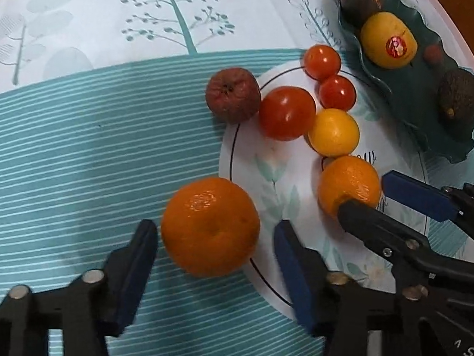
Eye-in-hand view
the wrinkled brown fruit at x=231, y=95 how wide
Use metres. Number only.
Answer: 0.030
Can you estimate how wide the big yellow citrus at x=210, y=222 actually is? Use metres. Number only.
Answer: 0.043
